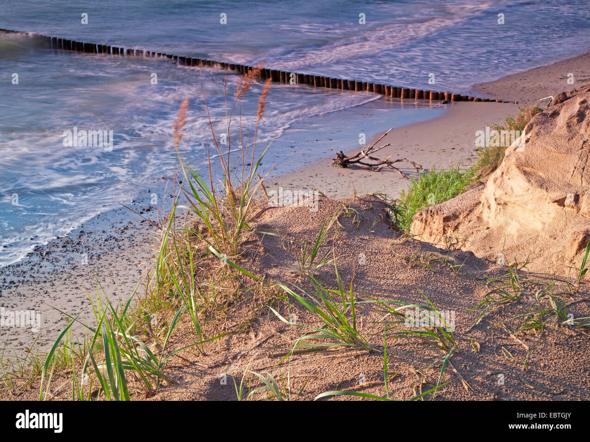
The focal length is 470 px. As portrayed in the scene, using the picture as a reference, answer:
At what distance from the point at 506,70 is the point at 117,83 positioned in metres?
12.6

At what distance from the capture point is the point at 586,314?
2.62 metres

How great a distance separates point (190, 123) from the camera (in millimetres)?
11460

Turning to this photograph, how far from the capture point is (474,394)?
210 cm

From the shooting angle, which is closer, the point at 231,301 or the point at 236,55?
the point at 231,301

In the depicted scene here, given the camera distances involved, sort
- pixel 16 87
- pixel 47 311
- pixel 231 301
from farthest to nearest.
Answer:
pixel 16 87 → pixel 47 311 → pixel 231 301

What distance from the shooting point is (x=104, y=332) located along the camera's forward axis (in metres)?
2.31

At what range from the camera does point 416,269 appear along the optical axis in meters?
3.10

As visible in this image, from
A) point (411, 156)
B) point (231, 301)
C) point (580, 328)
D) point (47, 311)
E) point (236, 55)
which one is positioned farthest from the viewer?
point (236, 55)

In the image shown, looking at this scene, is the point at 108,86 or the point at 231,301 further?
the point at 108,86

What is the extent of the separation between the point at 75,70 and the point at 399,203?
1508 centimetres

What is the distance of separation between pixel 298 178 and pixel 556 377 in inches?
222

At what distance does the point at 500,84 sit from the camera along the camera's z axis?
1338cm

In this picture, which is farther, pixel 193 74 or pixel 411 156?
pixel 193 74

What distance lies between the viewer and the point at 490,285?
292 cm

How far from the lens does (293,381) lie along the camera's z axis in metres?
2.29

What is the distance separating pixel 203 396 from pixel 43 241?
465cm

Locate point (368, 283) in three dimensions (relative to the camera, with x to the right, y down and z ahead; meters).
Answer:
(0.46, 0.39, 2.98)

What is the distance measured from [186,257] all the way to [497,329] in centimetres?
216

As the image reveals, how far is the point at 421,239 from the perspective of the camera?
5024mm

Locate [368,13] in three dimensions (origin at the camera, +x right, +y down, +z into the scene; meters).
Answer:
(4.42, -12.56, 28.44)

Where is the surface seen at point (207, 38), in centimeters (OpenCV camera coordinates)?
(-419, -872, 2241)
